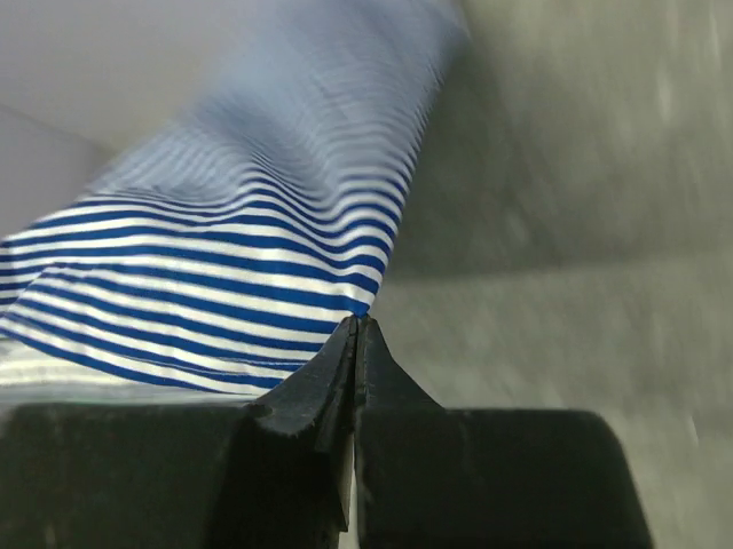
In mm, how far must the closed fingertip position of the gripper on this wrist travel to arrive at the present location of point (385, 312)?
292

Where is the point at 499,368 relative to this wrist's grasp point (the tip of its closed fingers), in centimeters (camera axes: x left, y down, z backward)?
(-10.7, 6.1, -22.1)

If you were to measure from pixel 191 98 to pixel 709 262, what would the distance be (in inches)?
26.97

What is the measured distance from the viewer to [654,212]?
32.6 cm

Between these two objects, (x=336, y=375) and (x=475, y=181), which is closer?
(x=336, y=375)

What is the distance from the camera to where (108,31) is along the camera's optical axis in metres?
0.545

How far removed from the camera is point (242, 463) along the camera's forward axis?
0.036 meters

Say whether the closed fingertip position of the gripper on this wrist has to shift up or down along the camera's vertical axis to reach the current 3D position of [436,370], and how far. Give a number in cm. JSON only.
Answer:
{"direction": "down", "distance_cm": 6.8}

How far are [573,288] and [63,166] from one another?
87.6cm

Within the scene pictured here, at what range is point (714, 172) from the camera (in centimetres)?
31.0

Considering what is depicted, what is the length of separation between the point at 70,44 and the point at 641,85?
0.654 meters

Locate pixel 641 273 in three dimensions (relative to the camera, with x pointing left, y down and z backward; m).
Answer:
(-0.193, 0.001, -0.324)

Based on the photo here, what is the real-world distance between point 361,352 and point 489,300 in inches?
11.51

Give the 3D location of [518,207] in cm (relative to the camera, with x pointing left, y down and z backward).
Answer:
(-12.1, -5.5, -38.3)

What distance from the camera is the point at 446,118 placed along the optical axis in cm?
43.9

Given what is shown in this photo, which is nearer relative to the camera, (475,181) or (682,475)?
(682,475)

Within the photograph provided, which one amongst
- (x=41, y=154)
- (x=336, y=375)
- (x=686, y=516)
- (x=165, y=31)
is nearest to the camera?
(x=336, y=375)

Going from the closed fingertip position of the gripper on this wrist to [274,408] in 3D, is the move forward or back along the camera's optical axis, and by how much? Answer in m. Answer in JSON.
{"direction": "back", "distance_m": 0.074}

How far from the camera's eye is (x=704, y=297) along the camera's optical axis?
30.1cm

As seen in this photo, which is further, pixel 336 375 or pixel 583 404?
pixel 583 404

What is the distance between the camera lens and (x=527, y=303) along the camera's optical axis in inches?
14.42

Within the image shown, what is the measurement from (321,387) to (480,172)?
356 mm

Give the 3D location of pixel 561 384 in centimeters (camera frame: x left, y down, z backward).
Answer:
(-14.2, 8.6, -34.2)

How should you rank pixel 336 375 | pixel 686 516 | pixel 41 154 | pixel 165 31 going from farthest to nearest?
pixel 41 154 → pixel 165 31 → pixel 686 516 → pixel 336 375

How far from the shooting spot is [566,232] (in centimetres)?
35.8

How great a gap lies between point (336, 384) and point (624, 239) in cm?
31.6

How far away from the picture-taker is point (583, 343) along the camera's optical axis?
0.338m
